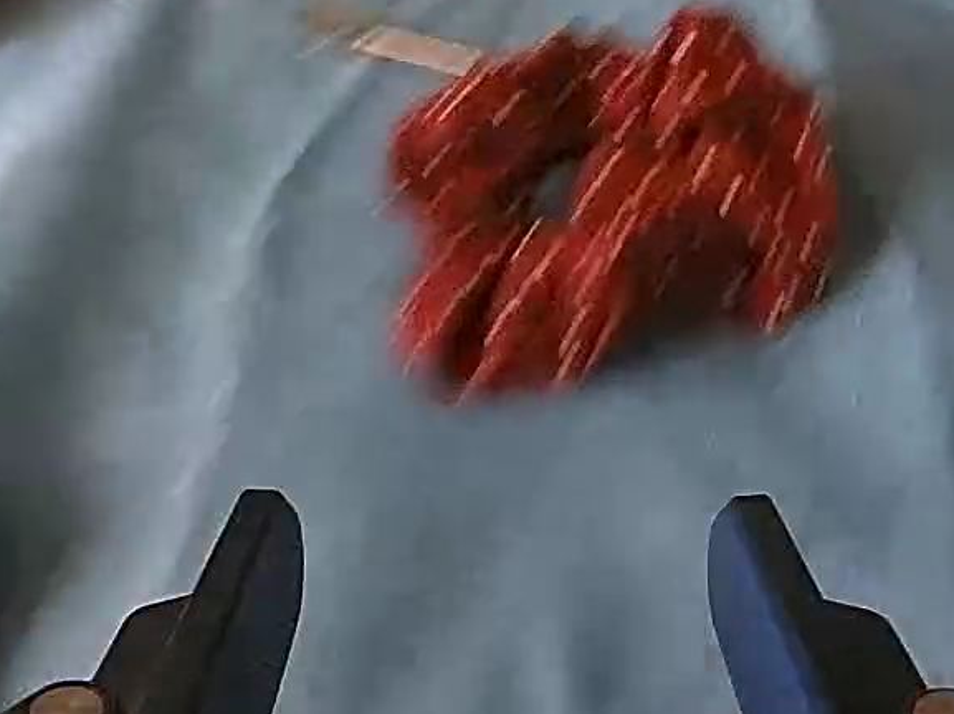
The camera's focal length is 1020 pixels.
the red scrunchie located at column 706, row 204 real width (millimetres) = 82
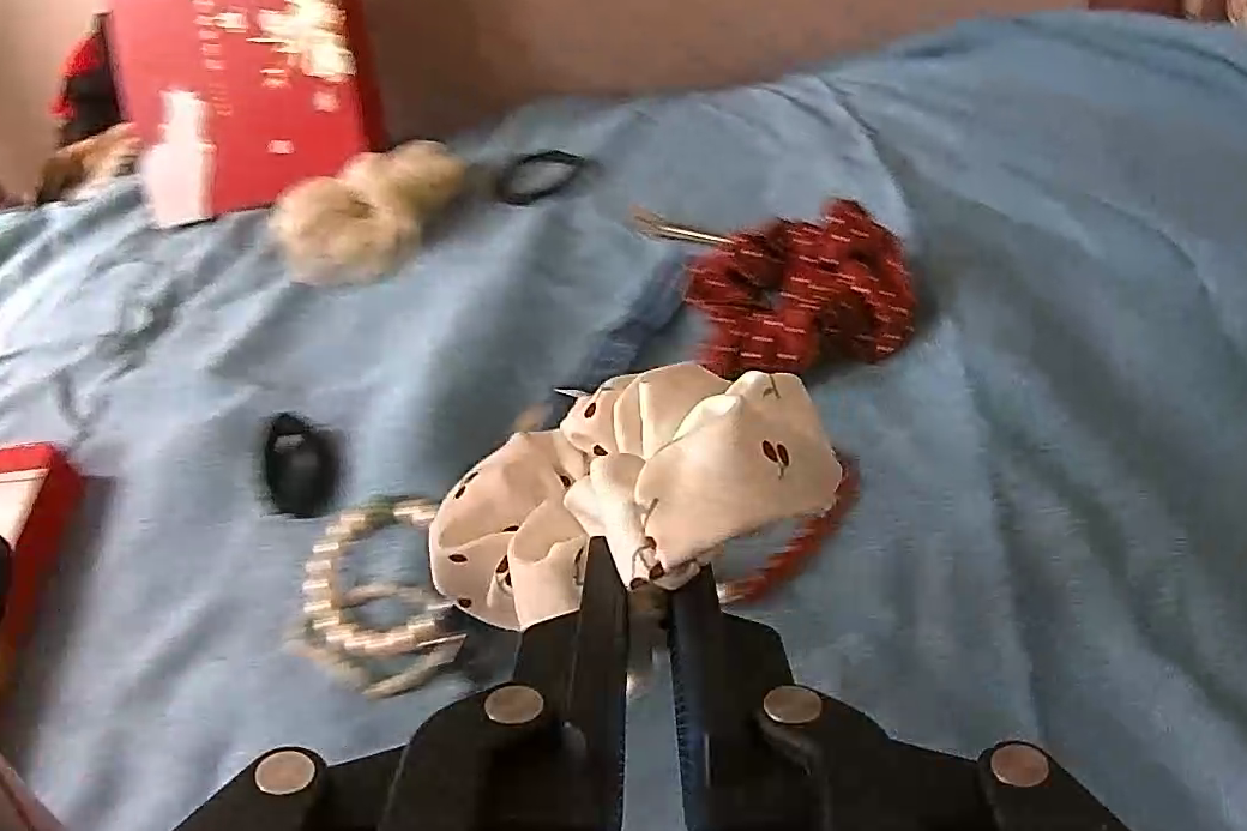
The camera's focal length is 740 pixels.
the red checked scrunchie located at column 784, row 294 real width (millimetres) = 86
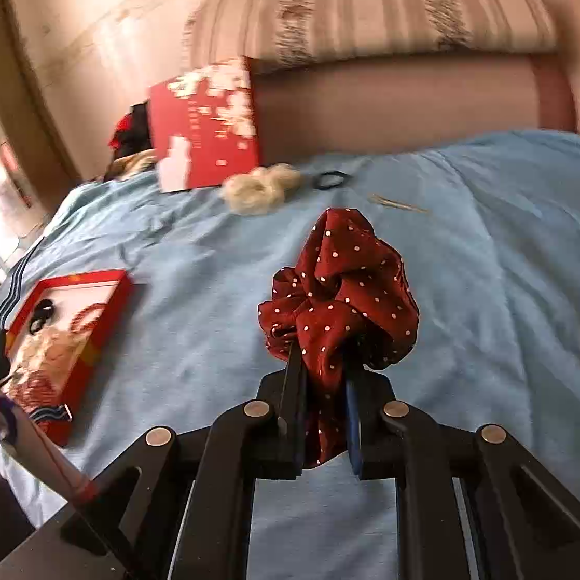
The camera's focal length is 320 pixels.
the cream scrunchie located at column 260, row 192 real width (millimetres) = 120
